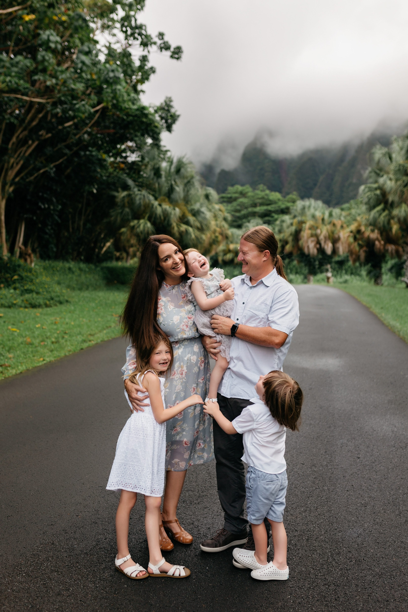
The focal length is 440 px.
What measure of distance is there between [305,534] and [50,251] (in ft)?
72.5

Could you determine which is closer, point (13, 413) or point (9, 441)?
point (9, 441)

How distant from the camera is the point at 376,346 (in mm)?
9203

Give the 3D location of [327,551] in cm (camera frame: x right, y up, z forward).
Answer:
(76, -151, 269)

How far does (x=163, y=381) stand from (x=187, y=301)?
53cm

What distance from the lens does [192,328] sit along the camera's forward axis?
2814mm

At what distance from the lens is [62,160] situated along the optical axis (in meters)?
18.2

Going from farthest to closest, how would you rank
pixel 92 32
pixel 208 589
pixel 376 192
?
pixel 376 192, pixel 92 32, pixel 208 589

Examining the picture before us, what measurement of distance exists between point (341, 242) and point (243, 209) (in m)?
41.7

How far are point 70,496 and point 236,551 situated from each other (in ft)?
4.56

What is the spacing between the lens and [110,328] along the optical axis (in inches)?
436

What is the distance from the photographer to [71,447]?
4191 mm

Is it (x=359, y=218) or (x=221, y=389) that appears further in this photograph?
(x=359, y=218)

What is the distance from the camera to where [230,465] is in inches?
108

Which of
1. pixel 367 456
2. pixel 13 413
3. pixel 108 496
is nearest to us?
pixel 108 496

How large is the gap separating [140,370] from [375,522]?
194 centimetres

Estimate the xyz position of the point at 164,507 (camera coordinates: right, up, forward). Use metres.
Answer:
(-0.26, -1.34, 2.91)

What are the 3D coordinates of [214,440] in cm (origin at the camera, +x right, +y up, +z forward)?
(7, -86, 282)

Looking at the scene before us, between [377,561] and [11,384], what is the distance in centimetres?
523

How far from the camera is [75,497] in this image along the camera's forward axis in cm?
331

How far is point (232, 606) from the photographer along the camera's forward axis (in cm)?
225

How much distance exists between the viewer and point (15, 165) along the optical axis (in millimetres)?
17312

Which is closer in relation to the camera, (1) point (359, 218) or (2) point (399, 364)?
(2) point (399, 364)
